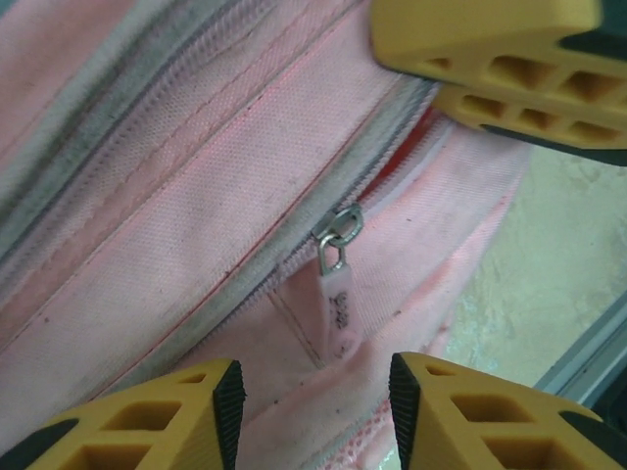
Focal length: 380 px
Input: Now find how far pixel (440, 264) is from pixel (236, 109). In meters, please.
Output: 0.077 meters or so.
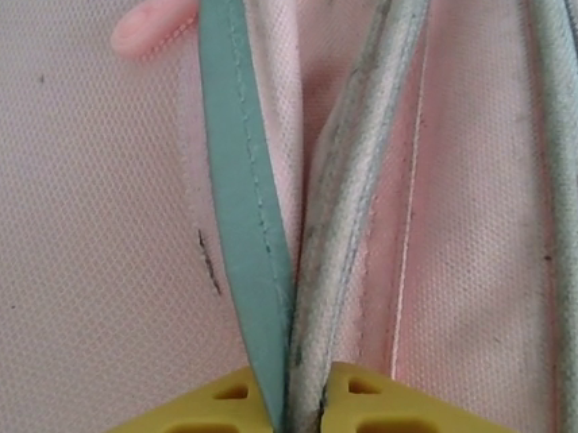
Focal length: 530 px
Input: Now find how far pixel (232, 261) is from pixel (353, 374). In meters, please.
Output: 0.027 meters or so.
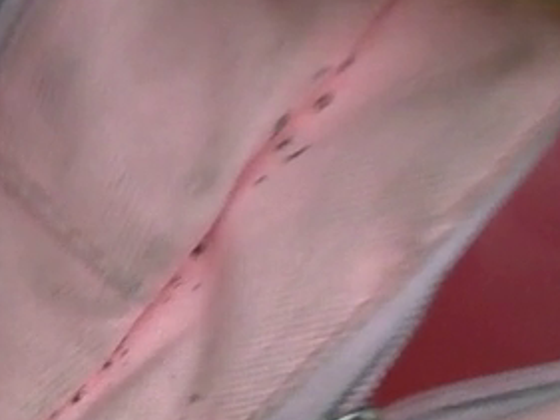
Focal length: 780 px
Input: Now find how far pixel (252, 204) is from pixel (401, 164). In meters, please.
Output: 0.021 meters or so.
